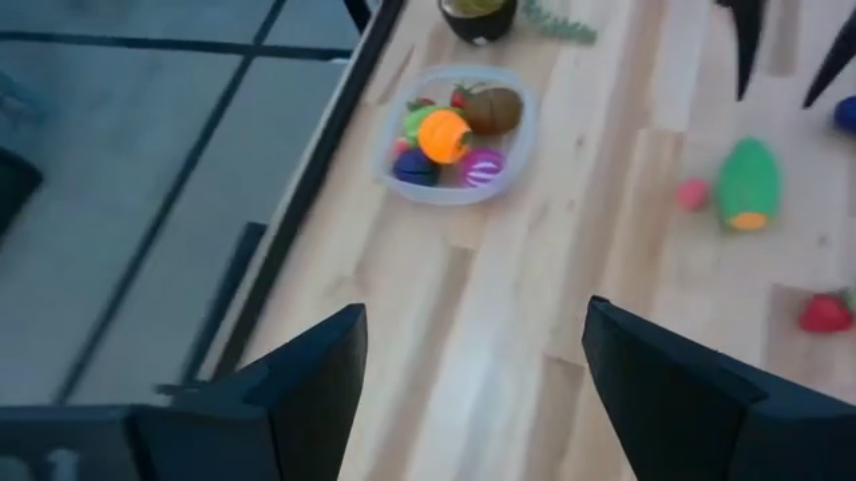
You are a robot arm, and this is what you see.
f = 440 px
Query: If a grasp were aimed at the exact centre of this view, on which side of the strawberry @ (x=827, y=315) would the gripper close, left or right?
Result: left
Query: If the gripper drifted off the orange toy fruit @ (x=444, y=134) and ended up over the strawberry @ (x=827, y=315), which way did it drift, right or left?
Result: right
